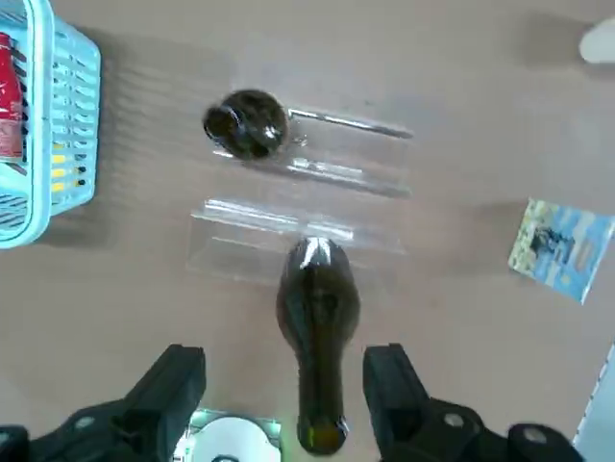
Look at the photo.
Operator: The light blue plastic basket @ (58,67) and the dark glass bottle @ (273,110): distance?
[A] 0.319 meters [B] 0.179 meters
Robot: [A]
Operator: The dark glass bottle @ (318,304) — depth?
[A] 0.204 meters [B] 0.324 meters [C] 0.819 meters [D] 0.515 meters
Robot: [B]
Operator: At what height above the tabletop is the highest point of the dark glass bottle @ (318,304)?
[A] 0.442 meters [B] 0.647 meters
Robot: [A]
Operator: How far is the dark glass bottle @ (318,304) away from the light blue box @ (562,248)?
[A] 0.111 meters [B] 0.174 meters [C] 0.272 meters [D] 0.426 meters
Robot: [D]
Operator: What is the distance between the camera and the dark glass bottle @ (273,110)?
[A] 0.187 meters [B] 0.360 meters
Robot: [B]
